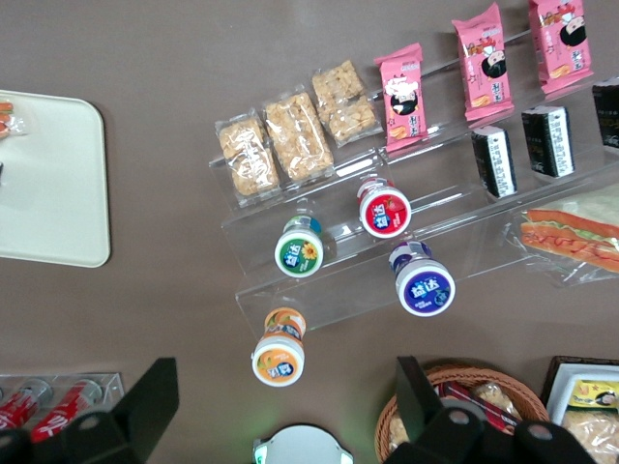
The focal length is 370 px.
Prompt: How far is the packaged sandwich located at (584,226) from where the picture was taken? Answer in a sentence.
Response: Judging by eye, the packaged sandwich located at (584,226) is 352 mm from the camera.

